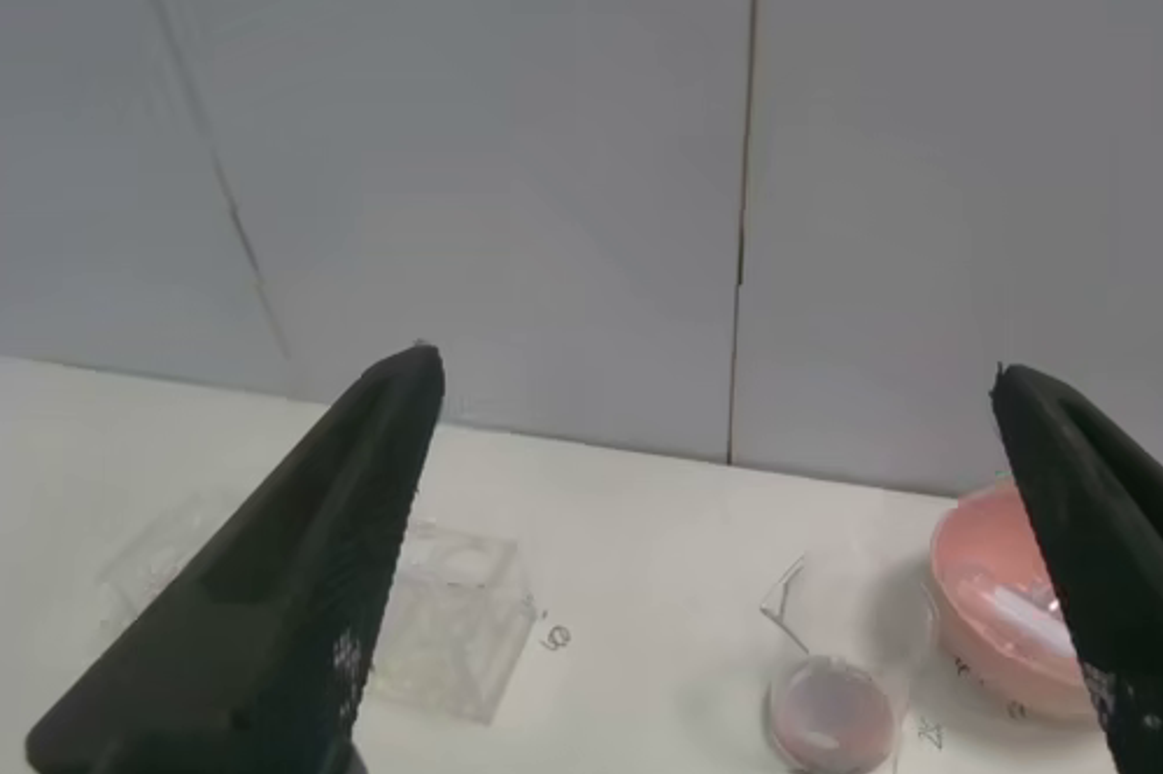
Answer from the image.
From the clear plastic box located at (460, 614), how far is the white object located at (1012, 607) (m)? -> 0.350
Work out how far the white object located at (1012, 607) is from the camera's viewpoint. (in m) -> 0.483
